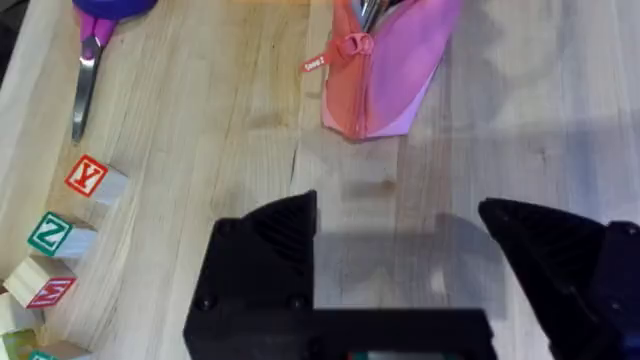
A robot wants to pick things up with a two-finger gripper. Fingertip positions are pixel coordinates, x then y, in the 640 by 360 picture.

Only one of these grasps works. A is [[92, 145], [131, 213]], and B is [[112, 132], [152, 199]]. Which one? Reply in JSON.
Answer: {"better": "A", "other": "slips"}

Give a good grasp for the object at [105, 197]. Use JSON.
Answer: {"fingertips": [[83, 209], [127, 159]]}

